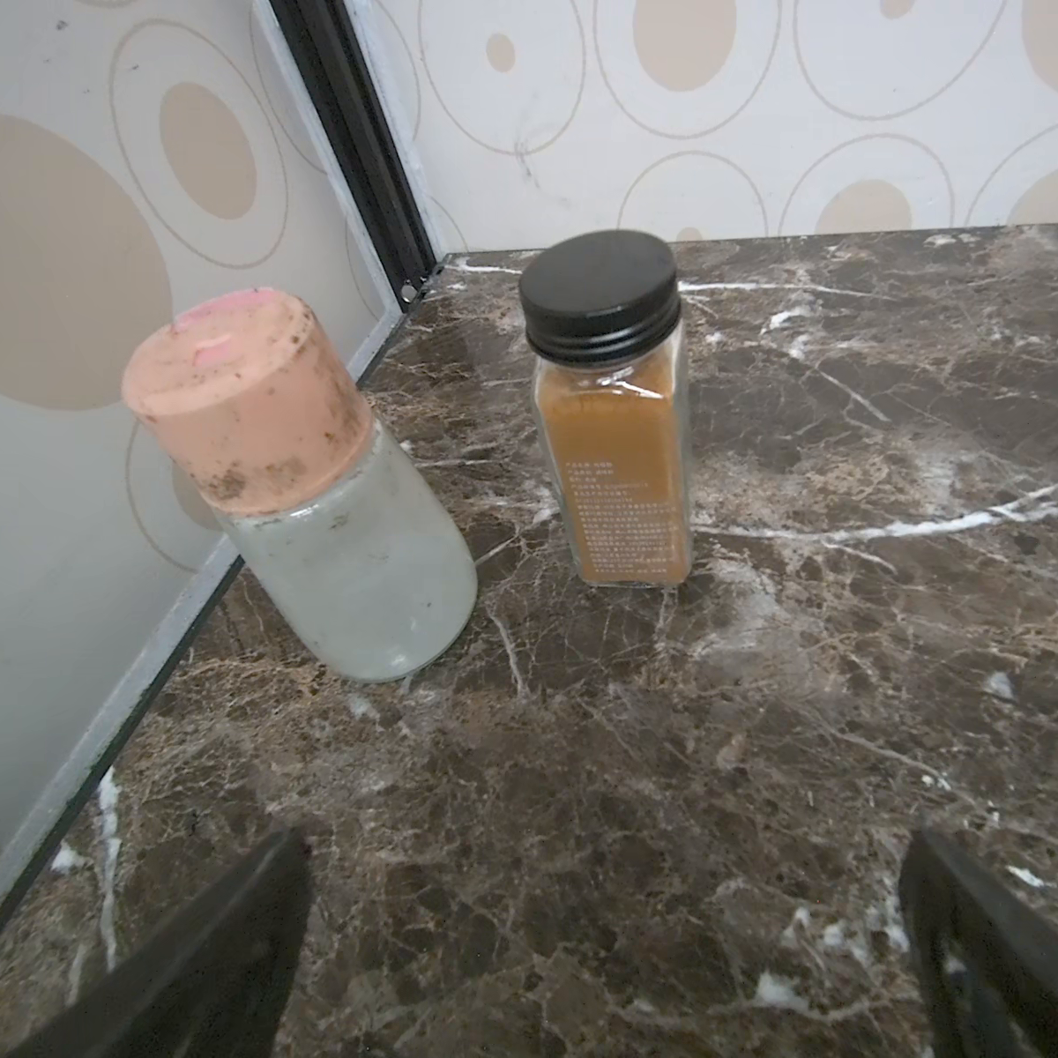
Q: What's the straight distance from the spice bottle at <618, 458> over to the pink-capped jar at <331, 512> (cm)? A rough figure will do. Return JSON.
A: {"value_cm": 8}
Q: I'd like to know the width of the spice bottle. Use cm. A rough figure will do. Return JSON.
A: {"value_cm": 4}
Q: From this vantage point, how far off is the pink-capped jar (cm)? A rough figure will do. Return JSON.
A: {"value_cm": 16}
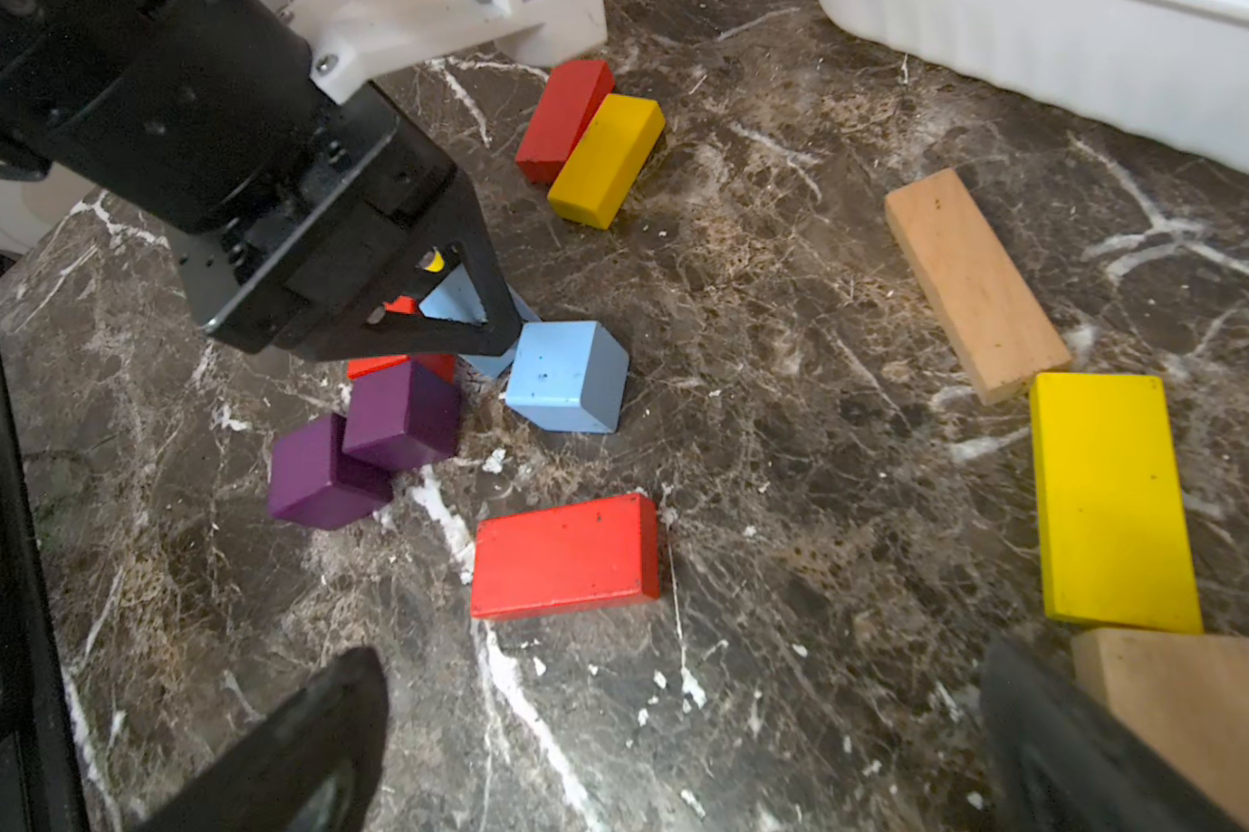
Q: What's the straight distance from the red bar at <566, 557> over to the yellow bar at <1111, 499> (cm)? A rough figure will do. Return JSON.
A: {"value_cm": 15}
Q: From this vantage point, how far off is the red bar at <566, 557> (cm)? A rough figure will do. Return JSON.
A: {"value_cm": 19}
